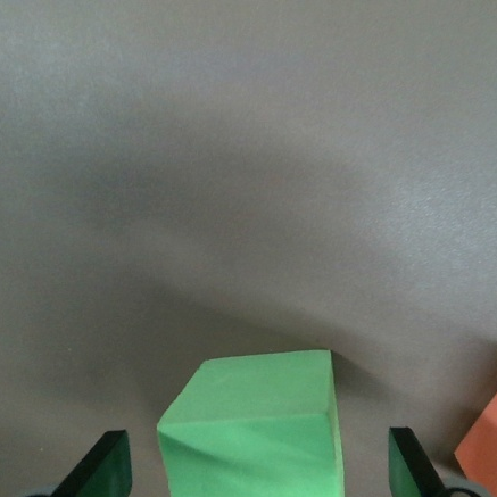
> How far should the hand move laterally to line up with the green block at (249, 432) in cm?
0.2 cm left, more or less.
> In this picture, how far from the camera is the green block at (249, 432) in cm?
About 14.0 cm from the camera.
